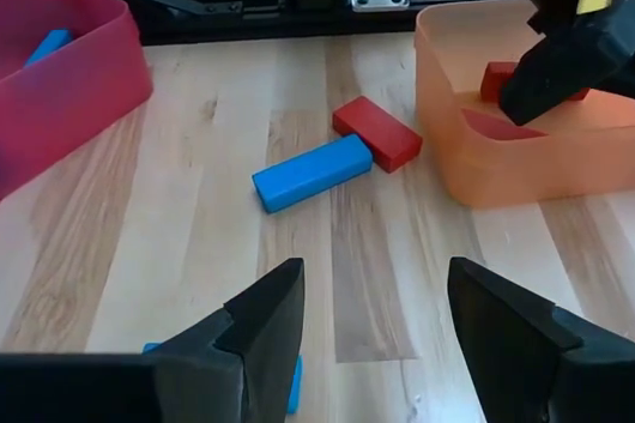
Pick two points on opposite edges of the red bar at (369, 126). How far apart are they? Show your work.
True size ≈ 6.4 cm
Edges: (343, 105), (410, 160)
Size in pixels = √((410 - 343)² + (160 - 105)²) = 87 px
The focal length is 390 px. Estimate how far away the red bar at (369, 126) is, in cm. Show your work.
Depth = focal length · true size / size in pixels = 390 · 6.4 / 87 = 28.7 cm
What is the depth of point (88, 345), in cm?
20.2
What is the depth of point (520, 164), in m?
0.211
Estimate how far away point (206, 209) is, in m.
0.250
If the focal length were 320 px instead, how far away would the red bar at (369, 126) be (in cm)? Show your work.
Depth = focal length · true size / size in pixels = 320 · 6.4 / 87 = 23.5 cm
